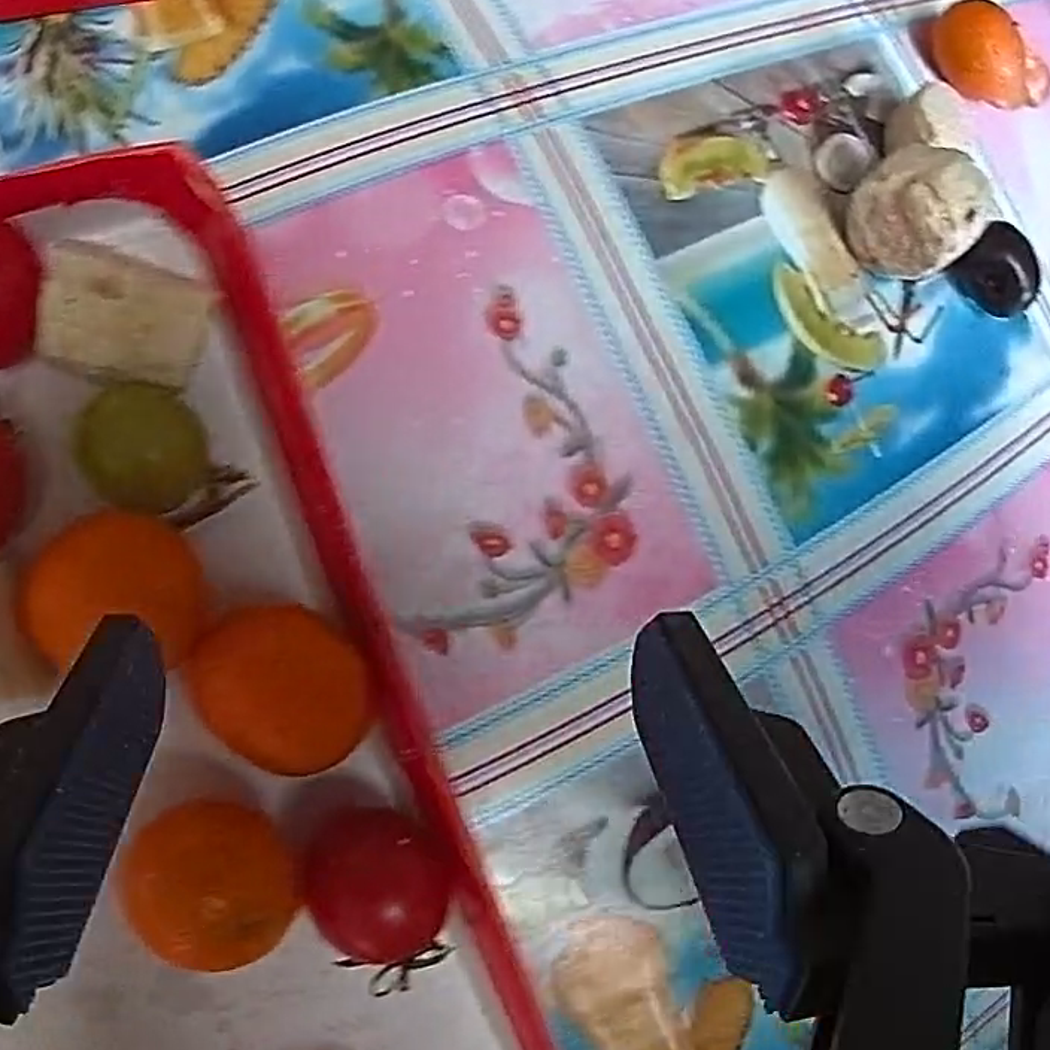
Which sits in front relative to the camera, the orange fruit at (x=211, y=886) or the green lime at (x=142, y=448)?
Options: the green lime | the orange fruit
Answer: the orange fruit
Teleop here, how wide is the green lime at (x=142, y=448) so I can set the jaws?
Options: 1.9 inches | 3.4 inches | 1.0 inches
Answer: 1.0 inches
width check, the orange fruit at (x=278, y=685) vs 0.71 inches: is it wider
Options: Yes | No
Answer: Yes
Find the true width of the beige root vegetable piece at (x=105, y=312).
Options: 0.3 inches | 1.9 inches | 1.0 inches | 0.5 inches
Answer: 1.0 inches
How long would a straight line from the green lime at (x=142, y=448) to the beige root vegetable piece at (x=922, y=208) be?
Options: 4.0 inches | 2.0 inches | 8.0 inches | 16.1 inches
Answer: 8.0 inches
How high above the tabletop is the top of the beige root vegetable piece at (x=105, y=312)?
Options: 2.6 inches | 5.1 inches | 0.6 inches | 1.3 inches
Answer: 1.3 inches
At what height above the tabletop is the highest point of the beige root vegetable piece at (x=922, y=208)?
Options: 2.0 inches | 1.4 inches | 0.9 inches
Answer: 1.4 inches
